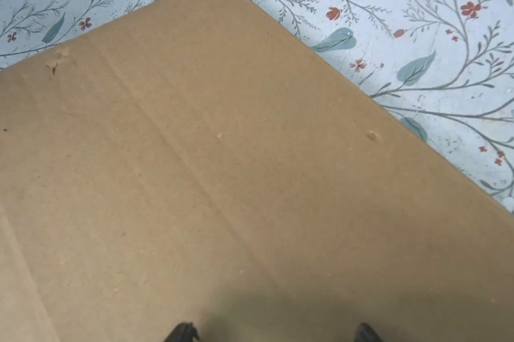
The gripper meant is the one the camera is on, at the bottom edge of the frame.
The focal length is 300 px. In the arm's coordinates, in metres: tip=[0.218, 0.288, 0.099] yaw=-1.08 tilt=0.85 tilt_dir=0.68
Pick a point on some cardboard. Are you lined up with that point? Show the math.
Cardboard: at (166, 176)
Spot straight below the gripper: (274, 336)
Offset right in the image ≈ -0.046 m
Offset up in the image ≈ 0.058 m
Image right, in the arm's axes = (cos(yaw), sin(yaw)) = (cos(-1.08), sin(-1.08)) = (0.471, -0.882)
Image up, in the arm's axes = (-sin(yaw), cos(yaw)) = (0.882, 0.471)
Move = offset right * image right + offset up * image up = -0.046 * (0.471, -0.882) + 0.058 * (0.882, 0.471) = (0.029, 0.068) m
Target = tip + move = (0.218, 0.288) + (0.029, 0.068) = (0.247, 0.356) m
Length of the move = sqrt(0.029^2 + 0.068^2) = 0.074 m
Lined up (within 0.02 m)? 0.074 >= 0.02, so no
